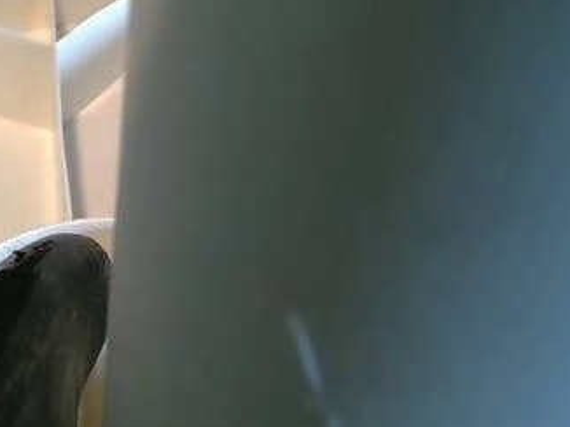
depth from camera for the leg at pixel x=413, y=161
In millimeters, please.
54mm.
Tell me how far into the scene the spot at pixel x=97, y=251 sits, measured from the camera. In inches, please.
3.5in.
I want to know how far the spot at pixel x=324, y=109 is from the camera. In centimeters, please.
5.2cm.
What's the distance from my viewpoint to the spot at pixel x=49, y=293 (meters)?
0.073m.
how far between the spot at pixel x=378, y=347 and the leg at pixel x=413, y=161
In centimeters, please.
1.7cm.
